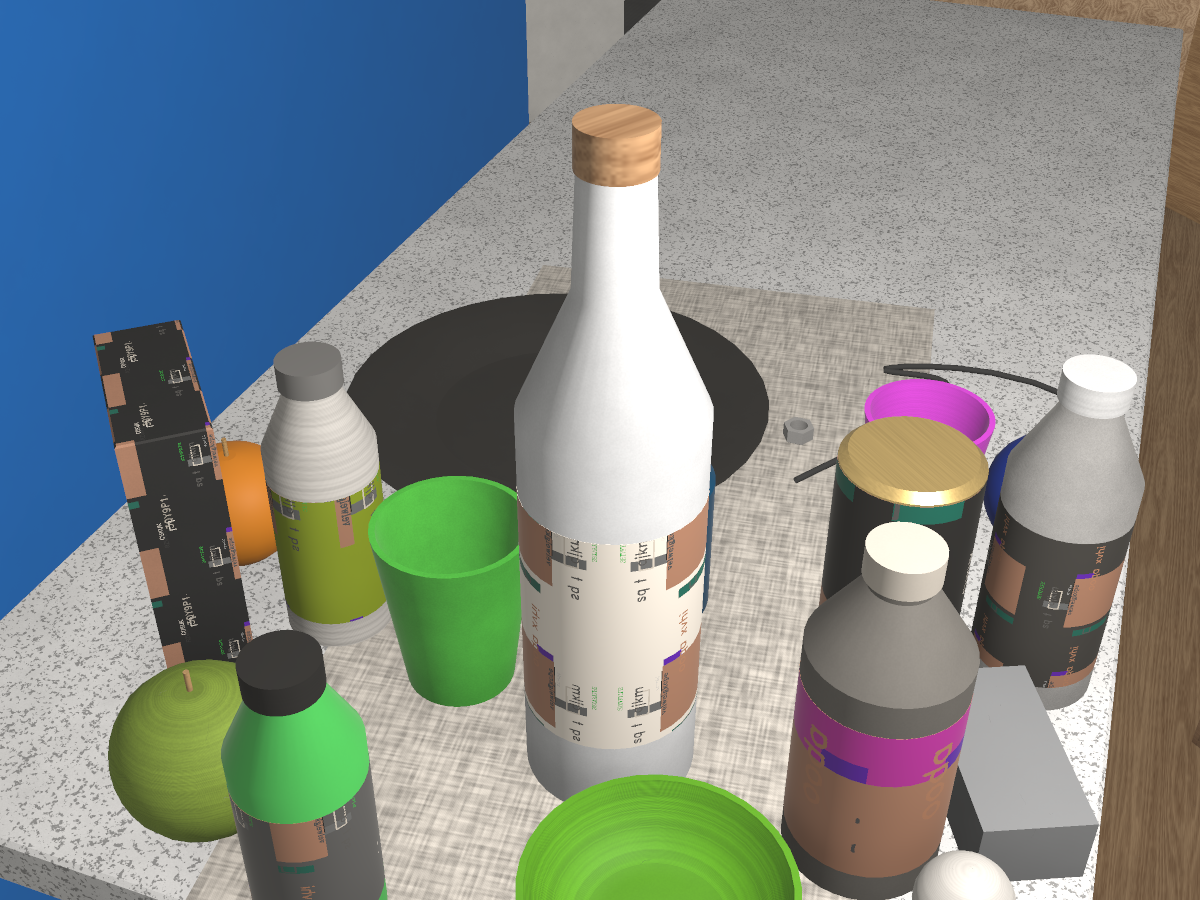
Verify: the nut @ (798, 430) has smaller depth from the camera than the spot at pixel (359, 732). Write 1 for yes and 0 for no.
0

How far are the box @ (174, 491) and the nut @ (798, 430) from each other?
About 396 mm.

How far is the spot at pixel (654, 54) away from the spot at pixel (387, 487)?
Roughly 730 mm.

Kindly provide the distance between the bottle @ (1062, 533) and the spot at pixel (89, 519).
Close to 787 mm.

What's the range from the camera to the box @ (174, 491)?
Roughly 568 mm from the viewpoint.

